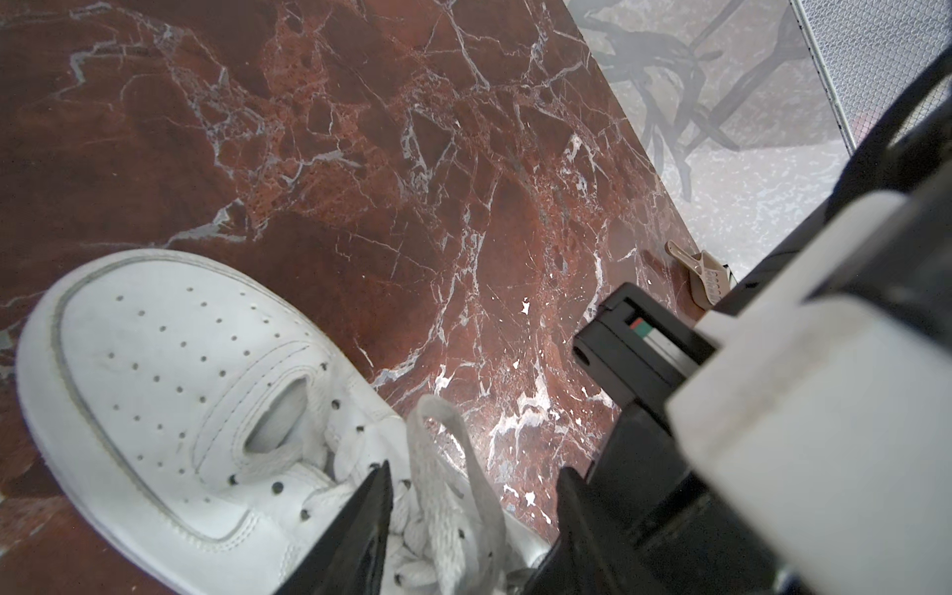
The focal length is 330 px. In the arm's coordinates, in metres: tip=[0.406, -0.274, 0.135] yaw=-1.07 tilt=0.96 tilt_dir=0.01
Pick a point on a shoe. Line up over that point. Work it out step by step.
Shoe: pixel (213, 430)
Going straight down, the gripper lands at: (409, 473)
Error right in the picture ≈ -0.063 m
Error up in the picture ≈ 0.015 m
Picture right, in the arm's axes = (cos(yaw), sin(yaw)) = (cos(-1.07), sin(-1.07)) = (0.480, -0.877)
Picture up, in the arm's axes = (-sin(yaw), cos(yaw)) = (0.877, 0.480)
Move = error right × picture right + error up × picture up = -0.063 × (0.480, -0.877) + 0.015 × (0.877, 0.480) = (-0.017, 0.062) m
New position = tip + move = (0.406, -0.274) + (-0.017, 0.062) = (0.389, -0.212) m
Length of the move = √((-0.017)² + 0.062²) = 0.064 m
Lined up before moving (within 0.02 m)? 0.064 ≥ 0.02, so no
